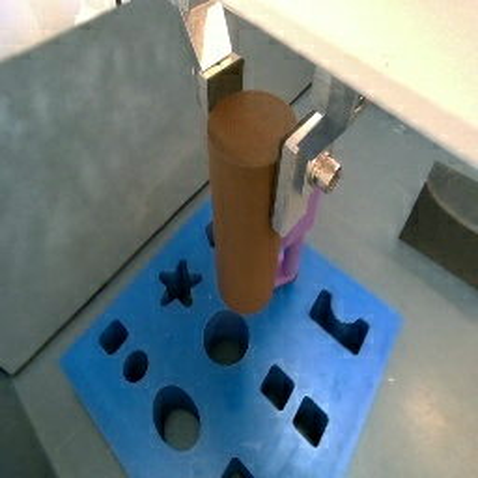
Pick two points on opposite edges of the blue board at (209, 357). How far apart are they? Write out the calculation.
Real size ≈ 24.2 cm
Edges: (104, 312), (363, 424)
Size in pixels = √((363 - 104)² + (424 - 312)²) = 282 px
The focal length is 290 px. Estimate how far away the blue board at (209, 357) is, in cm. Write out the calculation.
Distance = focal length × real size / size in pixels = 290 × 24.2 / 282 = 24.9 cm
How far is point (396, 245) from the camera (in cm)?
38.4
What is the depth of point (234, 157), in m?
0.121
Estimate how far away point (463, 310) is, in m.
0.335
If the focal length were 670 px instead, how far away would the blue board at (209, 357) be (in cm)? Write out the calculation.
Distance = focal length × real size / size in pixels = 670 × 24.2 / 282 = 57.5 cm
